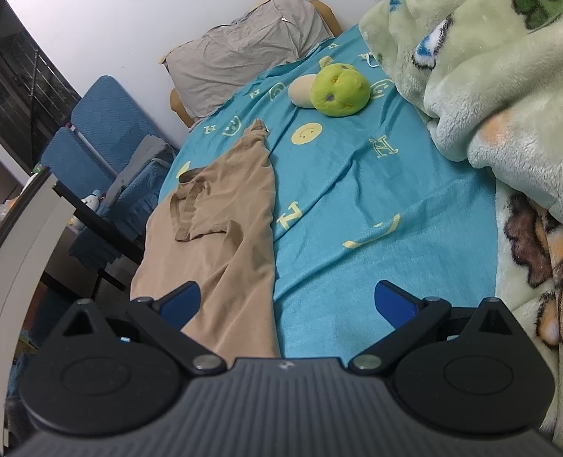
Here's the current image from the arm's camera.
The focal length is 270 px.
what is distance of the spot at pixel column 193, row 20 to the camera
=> 92.4 cm
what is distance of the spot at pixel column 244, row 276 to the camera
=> 32.6 cm
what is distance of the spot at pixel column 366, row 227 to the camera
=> 30.0 cm
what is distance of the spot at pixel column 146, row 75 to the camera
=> 107.3 cm
